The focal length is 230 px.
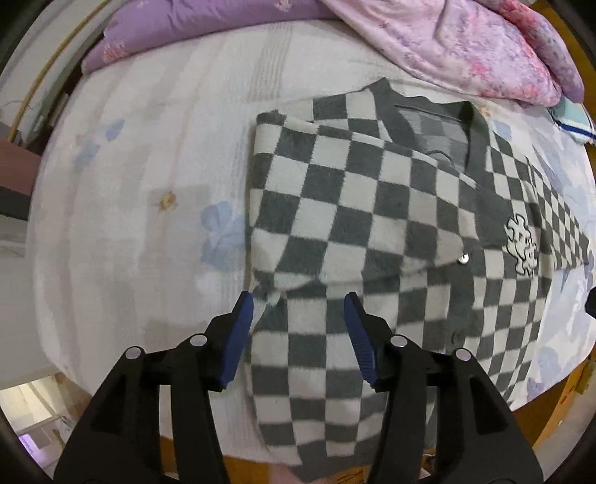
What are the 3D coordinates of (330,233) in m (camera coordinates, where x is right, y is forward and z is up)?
(0.040, 0.275, 0.009)

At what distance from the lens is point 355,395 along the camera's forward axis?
0.262 metres

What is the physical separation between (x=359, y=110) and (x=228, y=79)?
238mm

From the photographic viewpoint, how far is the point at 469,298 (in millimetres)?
268

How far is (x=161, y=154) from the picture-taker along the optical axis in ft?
1.027

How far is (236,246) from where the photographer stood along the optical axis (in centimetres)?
28.6

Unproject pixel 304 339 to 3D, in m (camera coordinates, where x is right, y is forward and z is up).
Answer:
(0.009, 0.272, -0.125)

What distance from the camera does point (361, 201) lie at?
279 millimetres

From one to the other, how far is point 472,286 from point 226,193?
39.1cm

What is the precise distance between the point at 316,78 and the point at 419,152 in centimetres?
20.9

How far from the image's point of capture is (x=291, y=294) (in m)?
0.275

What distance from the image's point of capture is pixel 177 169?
1.005ft

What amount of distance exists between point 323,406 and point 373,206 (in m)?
0.287

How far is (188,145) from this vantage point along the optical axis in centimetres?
31.1
